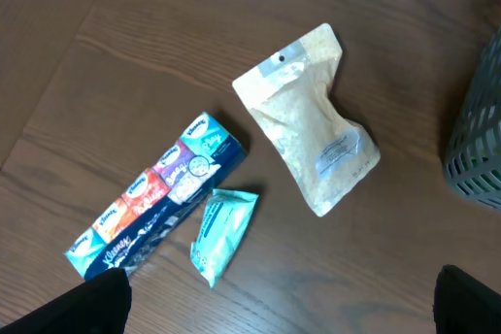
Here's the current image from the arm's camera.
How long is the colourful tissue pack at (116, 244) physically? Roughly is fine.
262 millimeters
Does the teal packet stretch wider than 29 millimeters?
Yes
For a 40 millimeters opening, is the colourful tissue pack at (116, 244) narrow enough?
No
